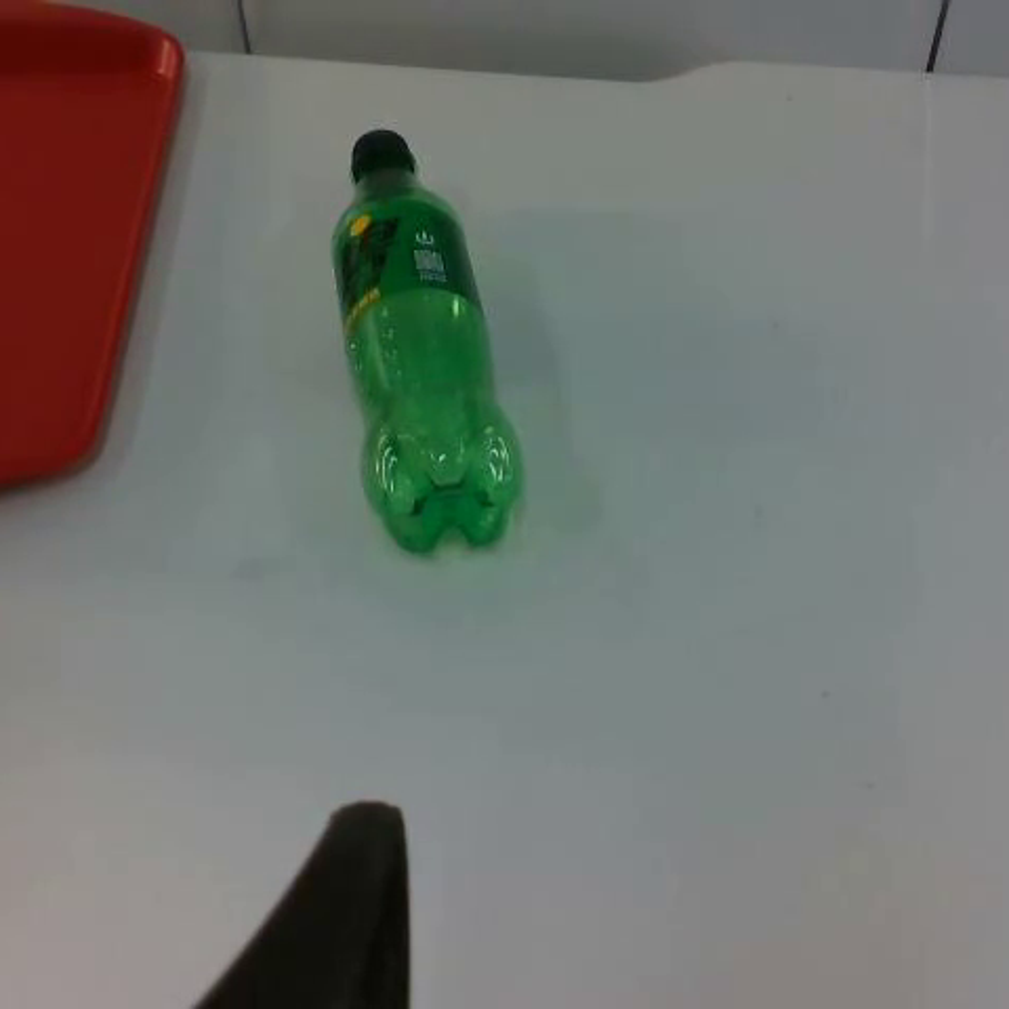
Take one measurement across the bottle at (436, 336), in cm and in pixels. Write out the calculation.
True span ≈ 5.8 cm
Edges: (347, 348), (487, 330)
Apparent span = √((487 - 347)² + (348 - 330)²) = 141 px
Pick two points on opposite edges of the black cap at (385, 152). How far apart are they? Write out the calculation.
True span ≈ 2.8 cm
Edges: (351, 158), (409, 148)
Apparent span = √((409 - 351)² + (158 - 148)²) = 59 px
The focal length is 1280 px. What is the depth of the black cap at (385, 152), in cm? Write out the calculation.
Distance = focal length × true span / apparent span = 1280 × 2.8 / 59 = 60.7 cm
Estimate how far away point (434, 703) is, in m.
0.462
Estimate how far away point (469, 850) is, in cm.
42.5
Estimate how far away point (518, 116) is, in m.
0.700
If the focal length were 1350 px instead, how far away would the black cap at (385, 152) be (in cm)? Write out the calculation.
Distance = focal length × true span / apparent span = 1350 × 2.8 / 59 = 64.1 cm
